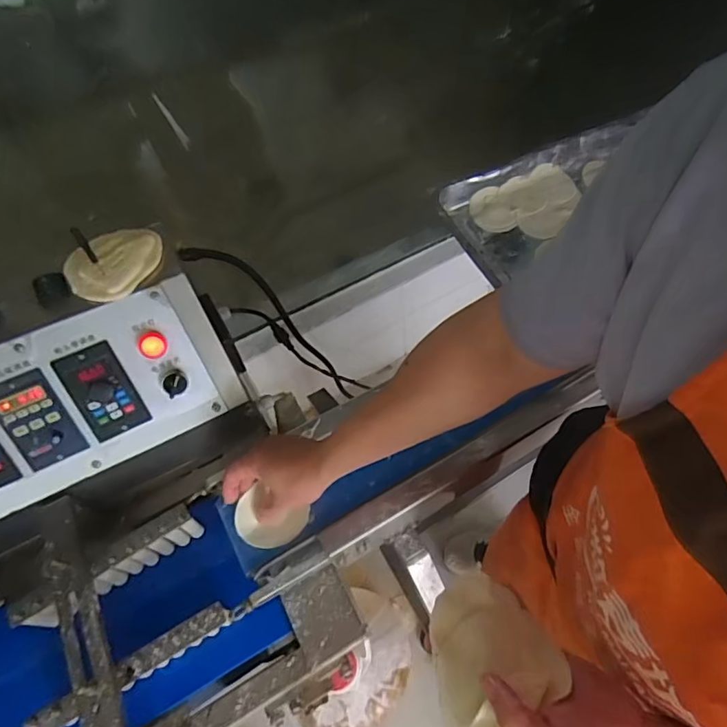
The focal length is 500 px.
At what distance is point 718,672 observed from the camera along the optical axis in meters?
0.263

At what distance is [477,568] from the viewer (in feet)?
4.043

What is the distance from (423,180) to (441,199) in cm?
61.9

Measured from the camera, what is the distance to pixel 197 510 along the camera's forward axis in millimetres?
660

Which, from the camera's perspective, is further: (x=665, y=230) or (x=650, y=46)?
(x=650, y=46)

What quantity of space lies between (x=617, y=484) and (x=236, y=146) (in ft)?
4.746

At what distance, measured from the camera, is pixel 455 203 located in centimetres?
81.1

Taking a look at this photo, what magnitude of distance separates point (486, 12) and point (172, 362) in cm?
81.6

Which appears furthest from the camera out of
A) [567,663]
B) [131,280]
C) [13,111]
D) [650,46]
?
[650,46]

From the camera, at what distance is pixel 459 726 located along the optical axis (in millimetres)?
349

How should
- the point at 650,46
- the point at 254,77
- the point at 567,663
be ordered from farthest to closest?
the point at 254,77 → the point at 650,46 → the point at 567,663

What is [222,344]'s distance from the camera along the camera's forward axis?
0.623m

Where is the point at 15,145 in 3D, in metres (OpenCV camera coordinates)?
(-0.616, -0.393, 0.969)

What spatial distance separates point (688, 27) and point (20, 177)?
1.439 metres

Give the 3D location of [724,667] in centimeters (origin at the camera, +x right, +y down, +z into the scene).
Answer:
(20.2, 16.9, 25.8)

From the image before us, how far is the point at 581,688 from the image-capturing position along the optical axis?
1.168 feet

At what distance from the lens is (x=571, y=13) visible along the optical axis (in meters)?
0.896

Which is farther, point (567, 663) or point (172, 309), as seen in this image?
point (172, 309)

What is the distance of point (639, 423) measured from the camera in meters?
0.270

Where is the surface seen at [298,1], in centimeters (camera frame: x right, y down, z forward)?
(-13.7, -80.5, 111.9)

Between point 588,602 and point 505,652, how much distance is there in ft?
0.247

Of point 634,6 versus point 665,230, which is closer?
point 665,230

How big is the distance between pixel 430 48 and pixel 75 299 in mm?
798
